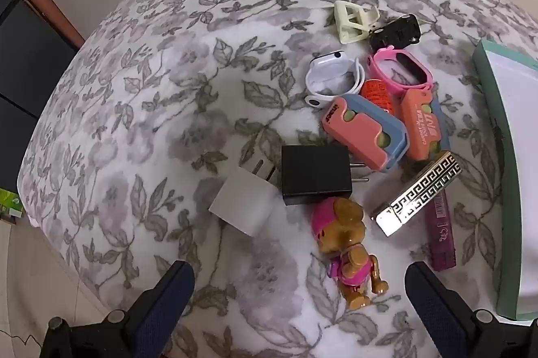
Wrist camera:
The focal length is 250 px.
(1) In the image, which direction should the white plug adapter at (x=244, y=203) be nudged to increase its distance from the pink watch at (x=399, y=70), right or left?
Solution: Left.
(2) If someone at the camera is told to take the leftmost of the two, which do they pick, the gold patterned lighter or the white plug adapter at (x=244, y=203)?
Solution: The white plug adapter.
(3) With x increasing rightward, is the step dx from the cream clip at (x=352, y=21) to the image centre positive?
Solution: No.
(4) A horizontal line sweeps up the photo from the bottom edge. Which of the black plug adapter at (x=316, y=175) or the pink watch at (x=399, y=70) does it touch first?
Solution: The black plug adapter.
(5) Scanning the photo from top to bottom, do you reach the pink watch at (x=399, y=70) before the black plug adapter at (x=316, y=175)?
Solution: Yes.
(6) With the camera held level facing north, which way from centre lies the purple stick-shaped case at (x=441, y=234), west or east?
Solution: East.
